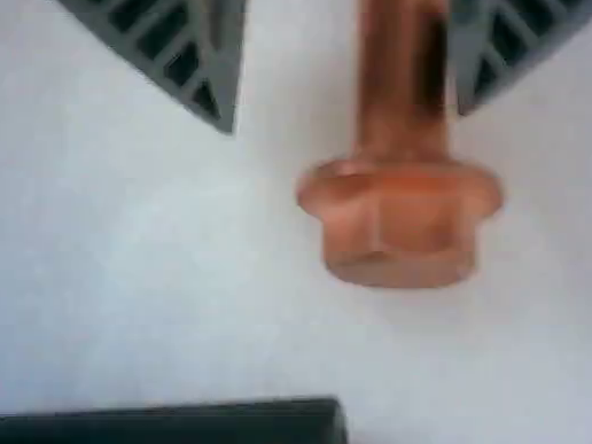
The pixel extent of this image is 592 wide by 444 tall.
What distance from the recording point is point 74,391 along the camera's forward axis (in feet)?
0.503

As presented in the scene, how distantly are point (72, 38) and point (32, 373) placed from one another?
0.097 metres

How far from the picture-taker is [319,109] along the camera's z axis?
14.3 centimetres

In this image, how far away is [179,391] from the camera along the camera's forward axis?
15.5 cm

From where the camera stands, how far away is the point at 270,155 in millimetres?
144

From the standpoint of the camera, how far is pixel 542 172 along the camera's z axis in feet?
0.492

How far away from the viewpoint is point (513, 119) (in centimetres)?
14.7

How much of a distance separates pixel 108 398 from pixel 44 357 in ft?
0.074

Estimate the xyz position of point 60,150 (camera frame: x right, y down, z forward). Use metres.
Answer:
(-0.065, -0.020, 0.141)

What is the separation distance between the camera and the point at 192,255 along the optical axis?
0.148 metres

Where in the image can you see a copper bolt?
[399,169]

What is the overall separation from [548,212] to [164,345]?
0.118m

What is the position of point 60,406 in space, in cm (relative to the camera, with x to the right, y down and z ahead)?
(-7.1, 5.5, 15.4)

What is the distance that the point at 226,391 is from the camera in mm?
156

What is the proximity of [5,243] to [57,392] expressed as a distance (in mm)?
47
